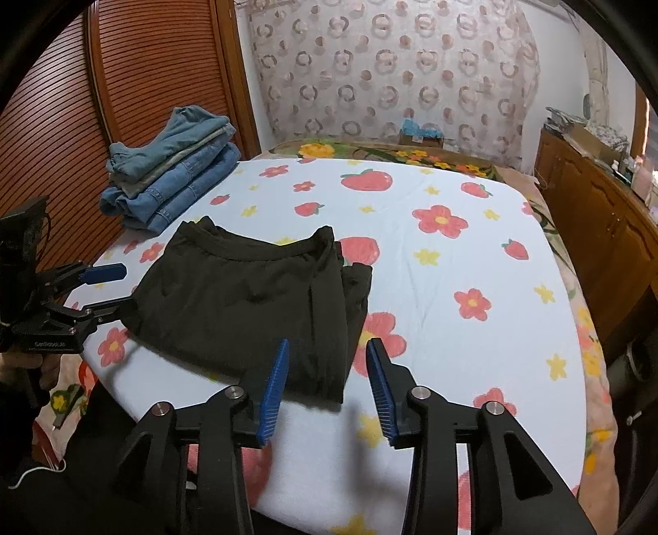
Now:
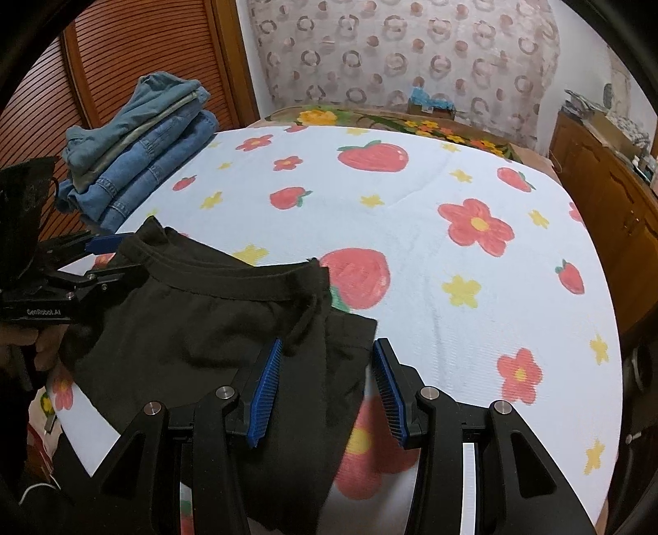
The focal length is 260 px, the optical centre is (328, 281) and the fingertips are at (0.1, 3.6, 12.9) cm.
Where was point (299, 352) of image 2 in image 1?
[323, 275]
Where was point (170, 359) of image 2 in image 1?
[237, 298]
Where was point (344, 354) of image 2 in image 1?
[353, 281]
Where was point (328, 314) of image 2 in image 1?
[341, 265]
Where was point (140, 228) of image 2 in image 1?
[199, 221]
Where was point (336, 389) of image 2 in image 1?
[350, 301]
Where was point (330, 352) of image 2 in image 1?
[344, 280]
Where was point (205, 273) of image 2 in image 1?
[259, 249]
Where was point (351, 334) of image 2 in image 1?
[356, 272]
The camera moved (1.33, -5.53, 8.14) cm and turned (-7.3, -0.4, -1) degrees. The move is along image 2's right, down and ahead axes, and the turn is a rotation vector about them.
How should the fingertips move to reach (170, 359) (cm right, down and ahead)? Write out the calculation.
In image 1: (237, 298)
Lens distortion: too large to triangulate
Depth ≈ 12.0 cm
Right of the camera ≈ -8.8 cm
Down from the camera ≈ 4.3 cm
From the fingertips = (right, down, depth) - fingertips = (-8.8, 4.3, 12.0) - (0.1, 3.6, 12.9) = (-8.9, 0.7, -0.9) cm
Would closing now pinch that exact spot? no
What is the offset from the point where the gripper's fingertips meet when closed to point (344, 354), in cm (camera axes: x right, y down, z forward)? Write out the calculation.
In image 1: (353, 281)
Lens distortion: small
Corrected for the turn = (353, 281) rotated by (7.3, 0.4, 1) degrees = (355, 248)
Shift in y = 248 - 354 = -106 px
Pixels from centre = 248 - 281 = -33 px
Depth = (focal length · move down - pixels from centre · move ahead) / shift = (260 · (-5.53) - (-33) · 8.14) / (-106) = (-1437.8 - (-268.62)) / (-106) = -1169.18 / (-106) = 11.0 cm
Right of the camera = (x - centre x) · depth / focal length = (344 - 328) · 11.0 / 260 = 0.7 cm
Down from the camera = (y - centre y) · depth / focal length = (354 - 281) · 11.0 / 260 = 3.1 cm
From the fingertips = (right, down, depth) - fingertips = (0.7, 3.1, 11.0) - (0.1, 3.6, 12.9) = (0.6, -0.5, -1.9) cm
Would closing now pinch that exact spot? yes
